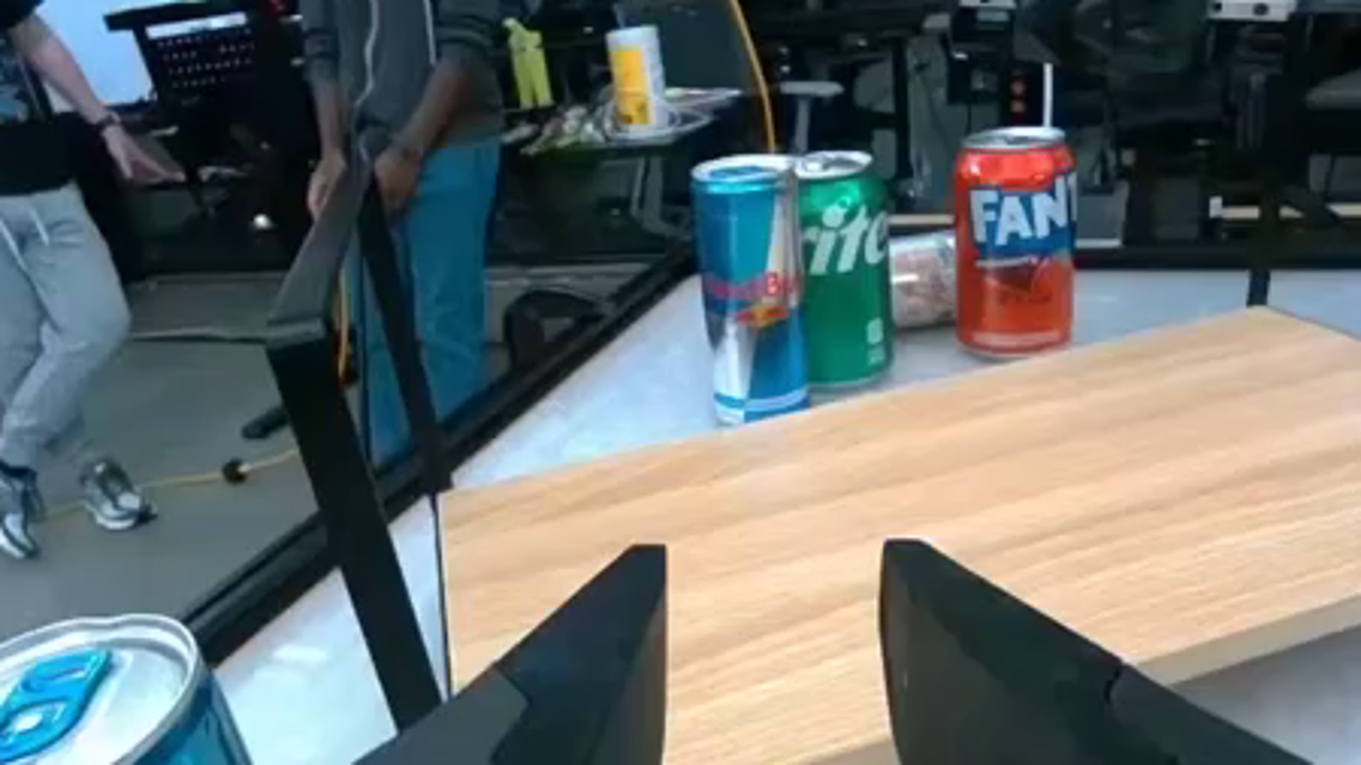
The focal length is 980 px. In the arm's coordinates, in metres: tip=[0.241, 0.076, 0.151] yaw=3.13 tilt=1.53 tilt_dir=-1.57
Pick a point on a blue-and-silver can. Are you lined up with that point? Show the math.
Blue-and-silver can: pixel (742, 185)
Spot straight below the gripper: below the picture
Error right in the picture: about 0.018 m
Error up in the picture: about 0.384 m
Picture right, in the arm's axes = (cos(yaw), sin(yaw)) = (cos(3.13), sin(3.13)) = (-1.000, 0.012)
Picture up, in the arm's axes = (-sin(yaw), cos(yaw)) = (-0.012, -1.000)
Move = error right * picture right + error up * picture up = 0.018 * (-1.000, 0.012) + 0.384 * (-0.012, -1.000) = (-0.023, -0.384) m
New position = tip + move = (0.241, 0.076) + (-0.023, -0.384) = (0.218, -0.308) m
Length of the move = sqrt((-0.023)^2 + (-0.384)^2) = 0.385 m
Lined up (within 0.02 m)? 0.385 >= 0.02, so no
